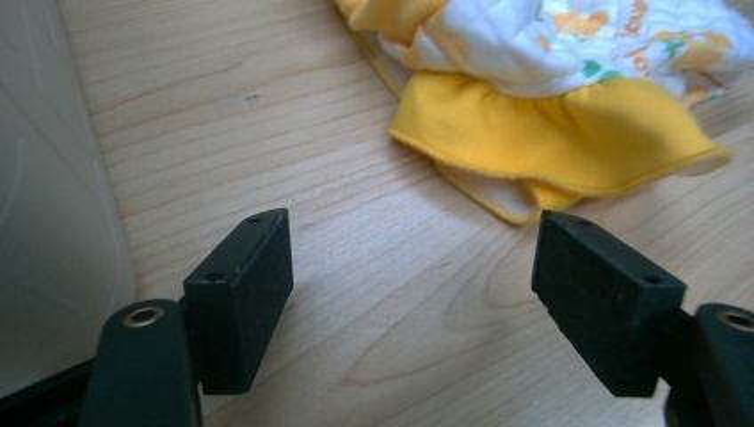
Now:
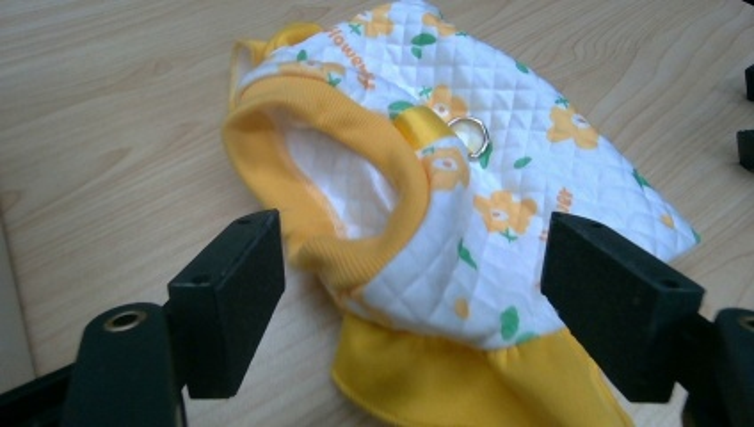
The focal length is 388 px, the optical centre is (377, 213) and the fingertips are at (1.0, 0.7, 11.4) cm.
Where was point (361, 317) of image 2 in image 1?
[431, 69]
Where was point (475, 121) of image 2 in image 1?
out of view
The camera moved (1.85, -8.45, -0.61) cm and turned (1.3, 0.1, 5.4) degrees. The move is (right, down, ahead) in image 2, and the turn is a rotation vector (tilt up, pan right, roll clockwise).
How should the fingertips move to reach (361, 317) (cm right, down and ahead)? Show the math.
In image 1: (431, 69)
Lens distortion: small
Without the rotation = (431, 69) rotated by (-1.3, -0.1, -5.4) degrees = (417, 75)
Parallax in y = 75 - 317 = -242 px
Pixels from centre = 75 - 213 = -138 px
Depth = (focal length · move down - pixels from centre · move ahead) / parallax = (388 · (-8.45) - (-138) · (-0.61)) / (-242) = (-3278.6 - 84.18) / (-242) = -3362.78 / (-242) = 13.9 cm
Right of the camera = (x - centre x) · depth / focal length = (361 - 377) · 13.9 / 388 = -0.6 cm
Down from the camera = (y - centre y) · depth / focal length = (317 - 213) · 13.9 / 388 = 3.7 cm
From the fingertips = (right, down, depth) - fingertips = (-0.6, 3.7, 13.9) - (1.0, 0.7, 11.4) = (-1.6, 3.0, 2.5) cm
Would closing now pinch that exact spot? no
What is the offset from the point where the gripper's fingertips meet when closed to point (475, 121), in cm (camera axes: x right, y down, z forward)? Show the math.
In image 1: out of view, so can't triangulate
Depth by eye ≈ 20.1 cm
Right of the camera = (x - centre x) · depth / focal length = (475 - 377) · 20.1 / 388 = 5.1 cm
Down from the camera = (y - centre y) · depth / focal length = (121 - 213) · 20.1 / 388 = -4.8 cm
From the fingertips = (right, down, depth) - fingertips = (5.1, -4.8, 20.1) - (1.0, 0.7, 11.4) = (4.1, -5.5, 8.7) cm
Would closing now pinch that exact spot? no
